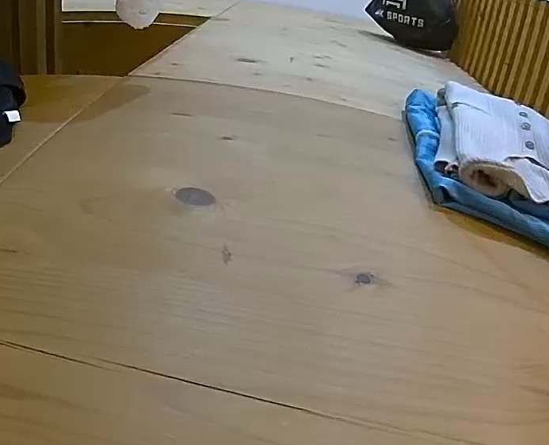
Which object, point column 405, row 292 or point column 361, row 215, has more distance to the camera? Use a full sentence.
=> Measured from the camera, the farther of point column 405, row 292 and point column 361, row 215 is point column 361, row 215.
How far does the camera sit from point column 67, row 441? Use a full sentence.
=> The photo places point column 67, row 441 at a depth of 6.8 inches.
which one closer to camera, point column 426, row 203 or point column 26, row 375? Use a full sentence.
=> Of point column 426, row 203 and point column 26, row 375, the one in front from the camera's view is point column 26, row 375.
When you look at this photo, can you tell me which of the two, point column 80, row 148 or point column 111, row 284, is positioned farther away from the camera that took it? Use a full sentence.
=> Ranking point column 80, row 148 and point column 111, row 284 by depth, the farther comes out as point column 80, row 148.
Distance from point column 26, row 375 to point column 80, row 148? Use a full sentence.
=> The distance from point column 80, row 148 to point column 26, row 375 is 10.1 inches.
How far apart are point column 67, row 441 and point column 111, row 284 in real space, point to point? Use a full sentence.
=> Point column 67, row 441 and point column 111, row 284 are 4.0 inches apart.
